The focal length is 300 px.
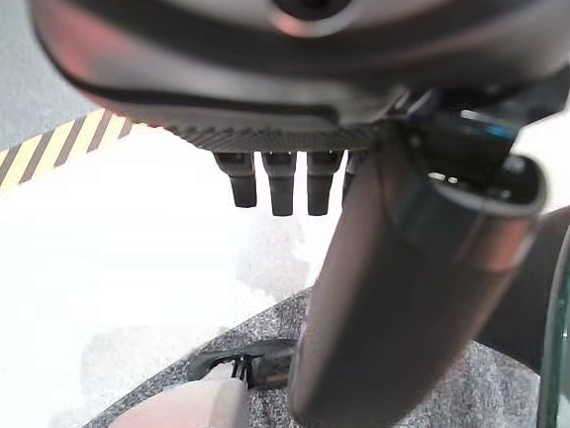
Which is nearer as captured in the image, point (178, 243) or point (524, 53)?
point (524, 53)

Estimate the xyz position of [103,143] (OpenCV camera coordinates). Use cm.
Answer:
(-36.1, -14.1, 63.6)

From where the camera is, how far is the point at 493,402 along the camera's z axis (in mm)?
504

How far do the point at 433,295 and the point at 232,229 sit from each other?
0.53 meters

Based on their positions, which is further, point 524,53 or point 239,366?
point 239,366

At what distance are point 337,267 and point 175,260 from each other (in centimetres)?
52.5

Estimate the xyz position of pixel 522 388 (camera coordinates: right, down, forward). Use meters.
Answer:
(0.440, 0.323, 0.514)

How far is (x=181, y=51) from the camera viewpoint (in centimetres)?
5.4

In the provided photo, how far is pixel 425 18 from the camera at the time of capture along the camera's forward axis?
0.05m

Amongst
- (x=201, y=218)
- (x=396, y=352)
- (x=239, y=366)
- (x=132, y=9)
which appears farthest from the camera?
(x=201, y=218)

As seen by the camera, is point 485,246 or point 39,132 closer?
point 485,246

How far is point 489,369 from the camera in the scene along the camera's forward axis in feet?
1.71

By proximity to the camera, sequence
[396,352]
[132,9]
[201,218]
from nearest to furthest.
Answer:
[132,9]
[396,352]
[201,218]

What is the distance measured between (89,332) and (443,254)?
60.4 centimetres

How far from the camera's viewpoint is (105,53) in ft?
0.18

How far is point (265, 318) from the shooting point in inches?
20.63

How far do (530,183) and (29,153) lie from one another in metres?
0.79

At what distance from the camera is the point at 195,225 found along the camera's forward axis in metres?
0.58

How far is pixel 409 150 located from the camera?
0.199 ft

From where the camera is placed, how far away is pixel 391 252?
65 mm

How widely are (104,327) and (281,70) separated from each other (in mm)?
590

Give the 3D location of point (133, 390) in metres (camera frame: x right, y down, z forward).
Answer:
(-0.238, 0.279, 0.482)

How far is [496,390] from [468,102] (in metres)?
0.67
